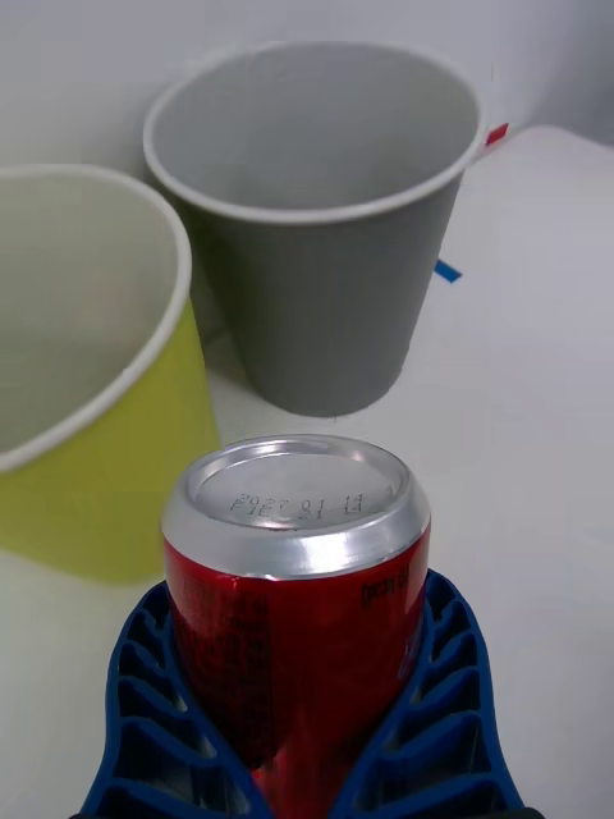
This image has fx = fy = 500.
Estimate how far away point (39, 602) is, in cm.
37.1
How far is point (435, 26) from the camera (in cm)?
46.7
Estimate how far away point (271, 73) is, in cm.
36.3
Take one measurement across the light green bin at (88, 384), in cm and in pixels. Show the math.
Physical size ≈ 27.6 cm
Opposite edges: (108, 170), (108, 582)
Apparent size = 582 − 170 = 412 px
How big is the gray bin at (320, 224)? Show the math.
Physical size ≈ 23.9 cm
Opposite edges: (237, 350), (344, 43)
Apparent size = √((344 − 237)² + (350 − 43)²) = 325 px
